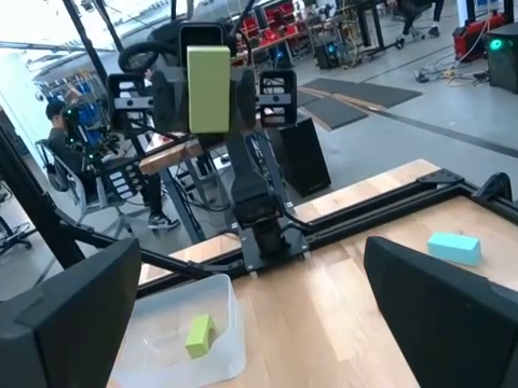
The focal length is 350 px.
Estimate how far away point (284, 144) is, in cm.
246.4
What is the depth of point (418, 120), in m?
3.132
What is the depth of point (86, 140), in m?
2.016
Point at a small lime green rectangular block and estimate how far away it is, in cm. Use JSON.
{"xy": [207, 57], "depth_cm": 26.2}
